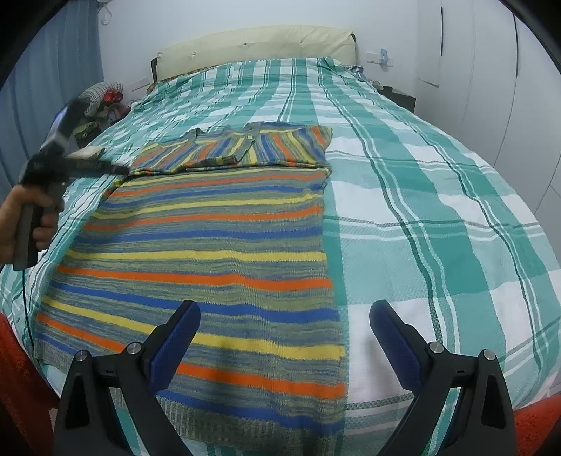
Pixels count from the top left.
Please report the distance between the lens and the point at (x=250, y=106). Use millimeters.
The point at (x=250, y=106) sits about 663 mm away.

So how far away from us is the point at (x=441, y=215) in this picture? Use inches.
The point at (x=441, y=215) sits about 8.9 in away.

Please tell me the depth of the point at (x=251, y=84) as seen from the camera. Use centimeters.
That's 109.7 cm.

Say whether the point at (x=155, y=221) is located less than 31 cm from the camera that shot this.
yes

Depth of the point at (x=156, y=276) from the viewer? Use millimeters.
Roughly 181 mm.

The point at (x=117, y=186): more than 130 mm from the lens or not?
yes

